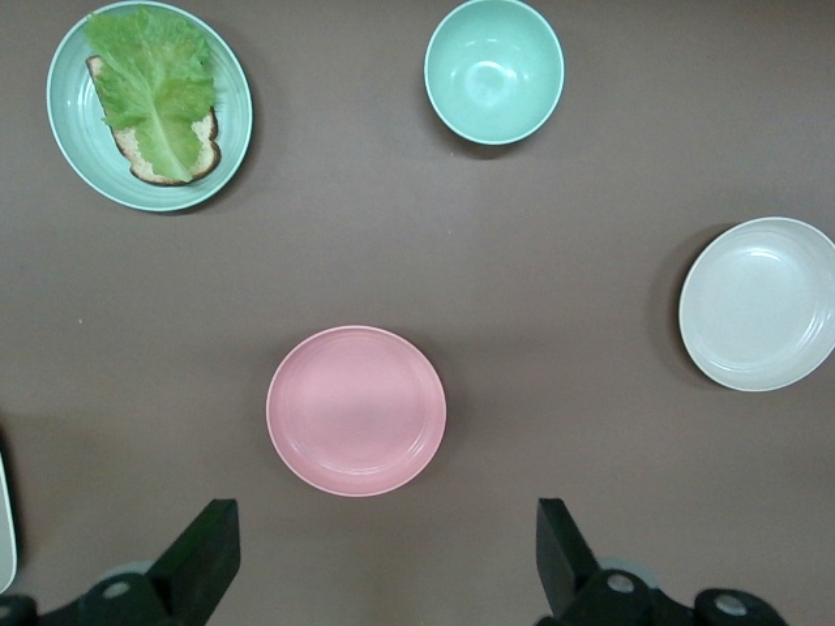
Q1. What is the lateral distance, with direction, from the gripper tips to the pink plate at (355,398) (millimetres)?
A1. Something like 66 millimetres to the left.

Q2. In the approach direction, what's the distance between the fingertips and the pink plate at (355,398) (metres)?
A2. Approx. 0.409 metres.

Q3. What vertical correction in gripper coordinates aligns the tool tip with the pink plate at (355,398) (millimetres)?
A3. Shift 65 millimetres down.

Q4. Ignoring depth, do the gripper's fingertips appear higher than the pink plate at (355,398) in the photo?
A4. No.

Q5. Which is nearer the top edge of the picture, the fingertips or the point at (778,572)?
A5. The fingertips are nearer the top of the picture than the point at (778,572).

